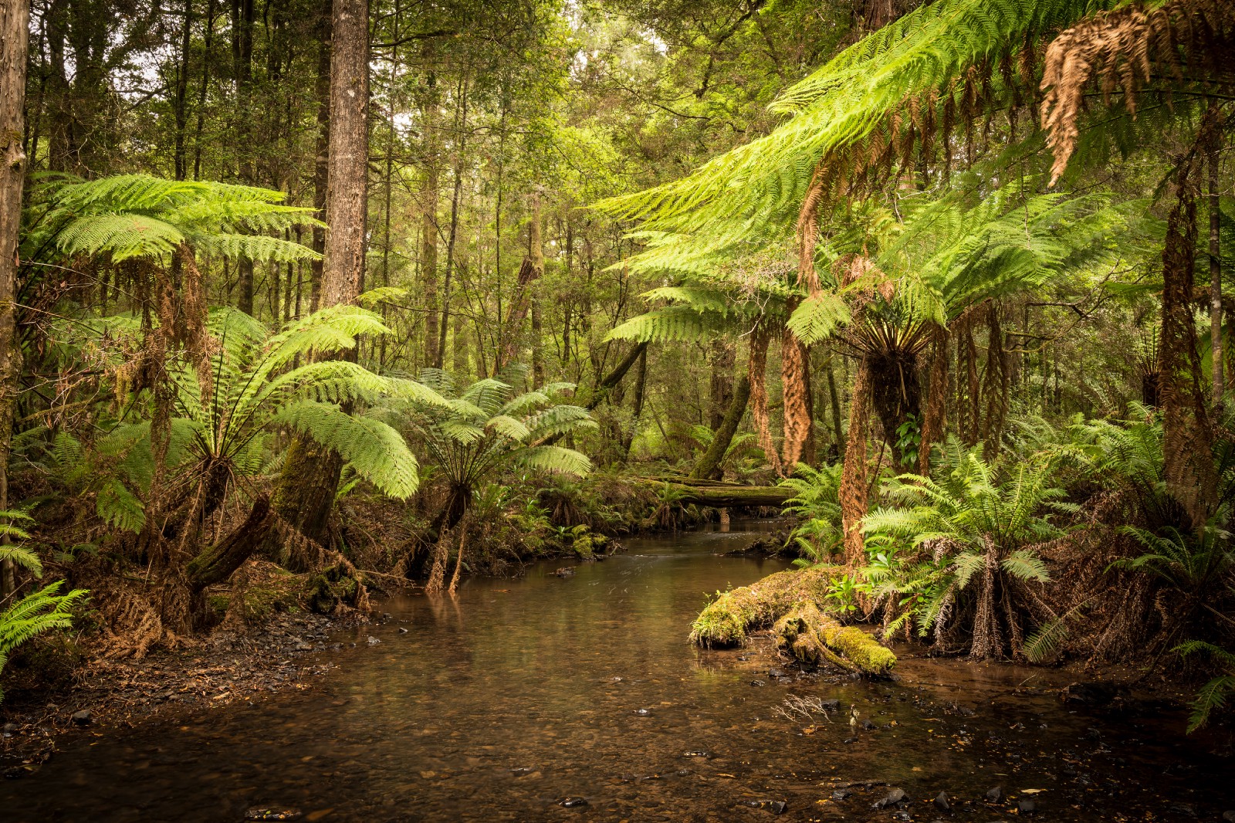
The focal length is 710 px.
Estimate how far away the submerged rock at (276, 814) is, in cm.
277.5
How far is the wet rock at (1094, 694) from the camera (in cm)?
377.3
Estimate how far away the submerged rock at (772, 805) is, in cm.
279.7
